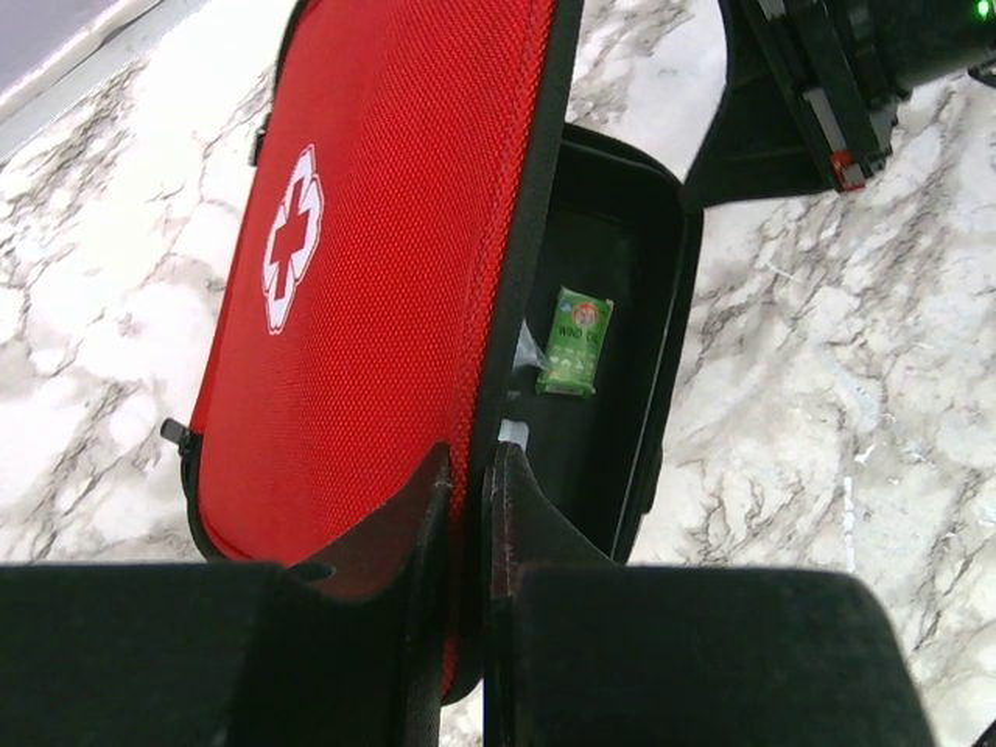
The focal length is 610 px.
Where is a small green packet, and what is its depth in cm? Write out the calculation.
Location: (582, 318)
Edges: (563, 395), (585, 296)
Apparent span = √((585 - 563)² + (395 - 296)²) = 101 px
Physical span ≈ 6.1 cm
Distance = focal length · physical span / apparent span = 610 · 6.1 / 101 = 36.8 cm
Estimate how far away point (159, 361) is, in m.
0.384
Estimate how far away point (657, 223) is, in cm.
36.6
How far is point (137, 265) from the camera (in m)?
0.390
